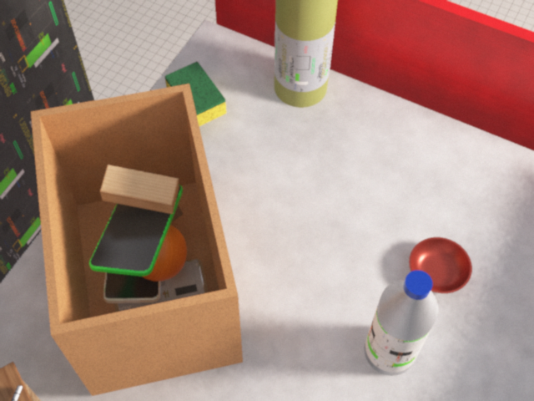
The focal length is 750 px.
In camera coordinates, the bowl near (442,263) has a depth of 42.0 in.
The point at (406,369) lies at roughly 38.7 in from the camera.
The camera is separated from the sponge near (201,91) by 46.6 in.
